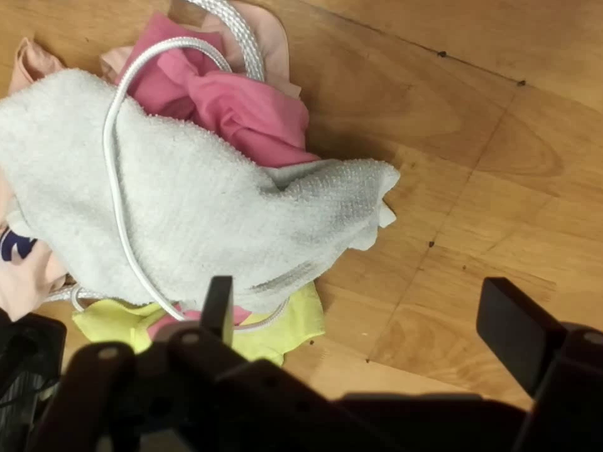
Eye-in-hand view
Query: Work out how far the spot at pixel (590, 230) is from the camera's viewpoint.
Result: 432mm
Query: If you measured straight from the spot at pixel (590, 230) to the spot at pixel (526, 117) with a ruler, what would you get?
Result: 128mm
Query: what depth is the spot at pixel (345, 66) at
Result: 369mm
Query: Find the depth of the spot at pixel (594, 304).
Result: 468mm
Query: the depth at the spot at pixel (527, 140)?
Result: 396mm
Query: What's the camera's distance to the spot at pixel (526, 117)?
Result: 386mm
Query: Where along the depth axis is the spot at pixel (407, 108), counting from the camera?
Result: 383mm
